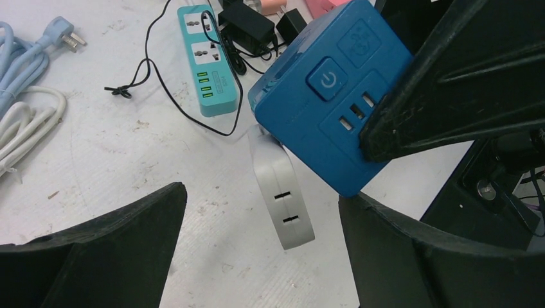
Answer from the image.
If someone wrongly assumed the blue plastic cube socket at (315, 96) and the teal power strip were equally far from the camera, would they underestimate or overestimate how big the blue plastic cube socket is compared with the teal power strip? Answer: Overestimate
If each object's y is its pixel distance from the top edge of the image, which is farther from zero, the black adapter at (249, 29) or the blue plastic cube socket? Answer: The blue plastic cube socket
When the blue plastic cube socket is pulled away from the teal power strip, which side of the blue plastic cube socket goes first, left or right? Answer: Right
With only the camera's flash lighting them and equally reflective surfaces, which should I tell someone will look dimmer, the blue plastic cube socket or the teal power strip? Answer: The teal power strip
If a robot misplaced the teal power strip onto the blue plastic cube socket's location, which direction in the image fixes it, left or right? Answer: Left
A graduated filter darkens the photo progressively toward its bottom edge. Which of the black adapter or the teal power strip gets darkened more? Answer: The teal power strip
